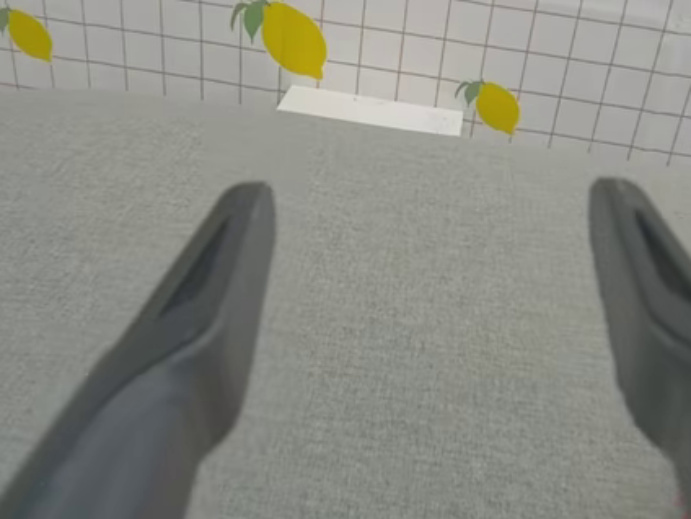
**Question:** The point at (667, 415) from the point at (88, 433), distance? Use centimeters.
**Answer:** About 5.6 centimetres.

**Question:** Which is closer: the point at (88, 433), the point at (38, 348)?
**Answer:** The point at (88, 433).

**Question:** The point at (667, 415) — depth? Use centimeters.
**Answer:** About 8.2 centimetres.

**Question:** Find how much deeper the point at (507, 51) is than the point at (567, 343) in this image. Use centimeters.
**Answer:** About 60.3 centimetres.

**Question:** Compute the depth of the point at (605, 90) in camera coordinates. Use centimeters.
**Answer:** About 91.2 centimetres.

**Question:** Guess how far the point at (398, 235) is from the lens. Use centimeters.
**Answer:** About 35.4 centimetres.

